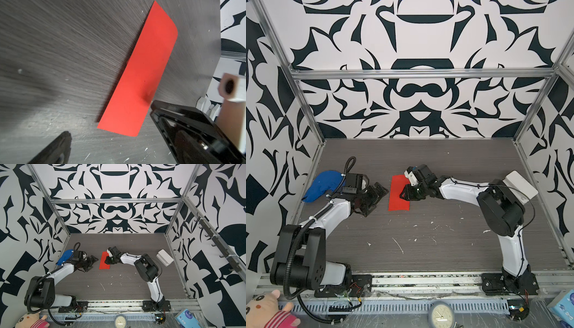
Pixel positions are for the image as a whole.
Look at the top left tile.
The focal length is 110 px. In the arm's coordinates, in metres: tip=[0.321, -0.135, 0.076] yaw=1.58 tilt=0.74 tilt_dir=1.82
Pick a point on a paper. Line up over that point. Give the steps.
Paper: pixel (142, 71)
Spot straight below the gripper: (86, 105)
Error right in the image ≈ 0.104 m
Error up in the image ≈ 0.021 m
Image right, in the arm's axes = (cos(yaw), sin(yaw)) = (cos(1.58), sin(1.58)) = (-0.009, 1.000)
Image up, in the arm's axes = (-sin(yaw), cos(yaw)) = (-1.000, -0.009)
Move = error right × image right + error up × image up = 0.104 × (-0.009, 1.000) + 0.021 × (-1.000, -0.009) = (-0.022, 0.104) m
Goal = tip + move = (0.321, -0.135) + (-0.022, 0.104) = (0.299, -0.031) m
Length of the move = √((-0.022)² + 0.104²) = 0.106 m
Lined up already (within 0.02 m)? 0.106 ≥ 0.02, so no
